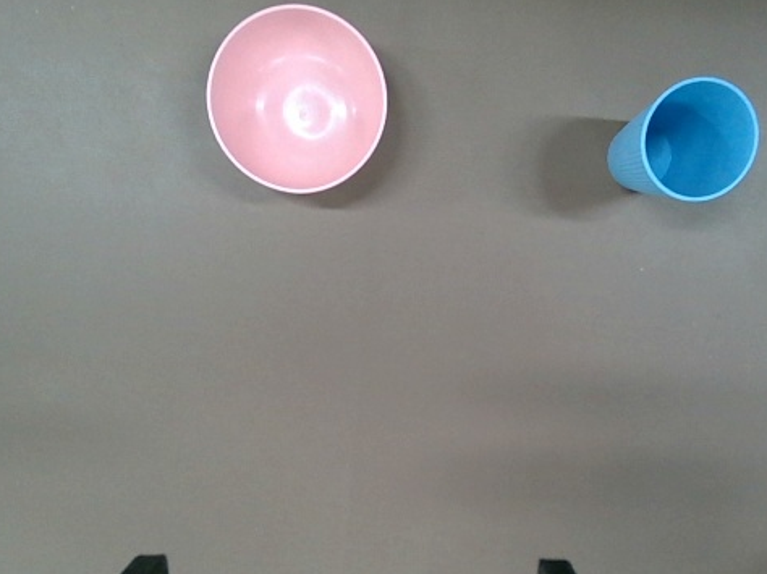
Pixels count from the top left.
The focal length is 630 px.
side offset from the gripper to the bowl at 295,99: Left: 0.071 m
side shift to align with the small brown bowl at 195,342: Not in frame
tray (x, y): Not in this picture
